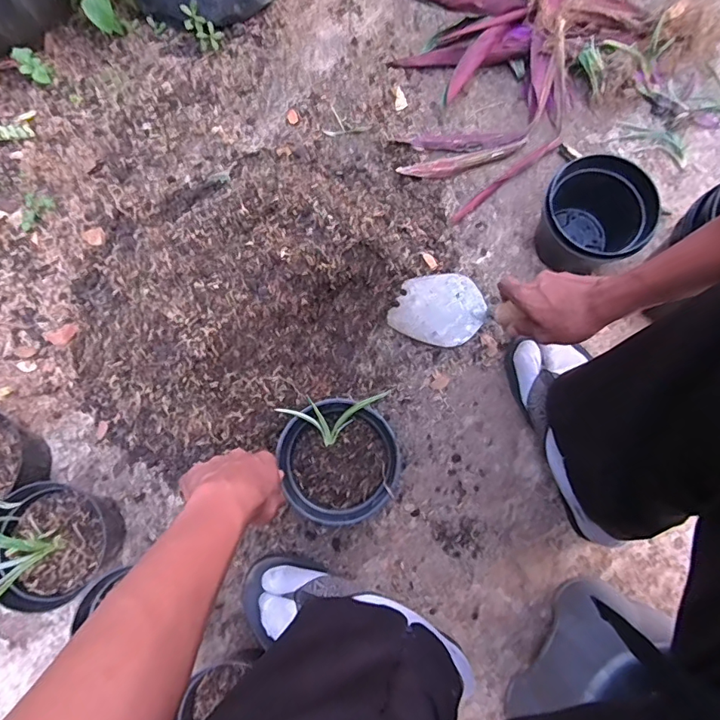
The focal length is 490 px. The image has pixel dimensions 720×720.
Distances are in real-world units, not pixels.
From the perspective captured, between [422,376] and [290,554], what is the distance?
11.30 inches

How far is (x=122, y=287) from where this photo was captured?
617 millimetres

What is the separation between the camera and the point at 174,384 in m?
0.57

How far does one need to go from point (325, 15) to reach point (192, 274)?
0.50 meters

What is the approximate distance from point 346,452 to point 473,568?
223 mm

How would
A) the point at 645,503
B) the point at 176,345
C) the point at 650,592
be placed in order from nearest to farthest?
the point at 645,503 → the point at 176,345 → the point at 650,592

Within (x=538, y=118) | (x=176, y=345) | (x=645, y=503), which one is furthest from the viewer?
(x=538, y=118)

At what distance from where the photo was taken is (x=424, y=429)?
0.66 meters

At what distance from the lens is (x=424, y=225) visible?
688mm

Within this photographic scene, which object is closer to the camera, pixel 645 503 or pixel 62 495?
pixel 645 503

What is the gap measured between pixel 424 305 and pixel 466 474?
0.23 meters

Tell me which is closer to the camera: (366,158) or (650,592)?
(650,592)

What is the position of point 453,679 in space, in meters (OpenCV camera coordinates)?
(0.093, 0.315, 0.484)

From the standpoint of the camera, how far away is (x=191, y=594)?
11.08 inches

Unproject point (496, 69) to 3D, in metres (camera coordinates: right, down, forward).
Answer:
(0.208, -0.445, 0.751)

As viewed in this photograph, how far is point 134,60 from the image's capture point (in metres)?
0.75

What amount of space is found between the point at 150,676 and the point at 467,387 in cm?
51.8

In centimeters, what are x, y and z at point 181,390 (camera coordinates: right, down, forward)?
(-20.8, 3.6, 57.3)

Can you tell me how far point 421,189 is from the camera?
699mm

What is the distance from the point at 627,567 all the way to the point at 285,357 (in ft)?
1.65

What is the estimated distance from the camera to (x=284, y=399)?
62.6cm

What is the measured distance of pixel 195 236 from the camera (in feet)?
1.92

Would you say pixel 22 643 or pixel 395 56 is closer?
pixel 22 643
